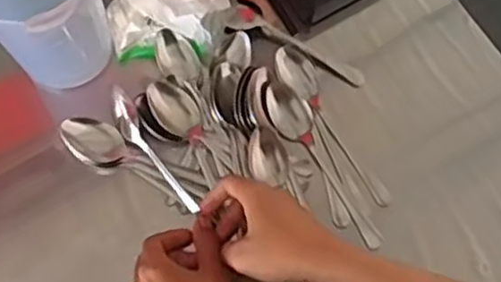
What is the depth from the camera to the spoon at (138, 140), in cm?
66.4
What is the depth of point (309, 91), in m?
0.676
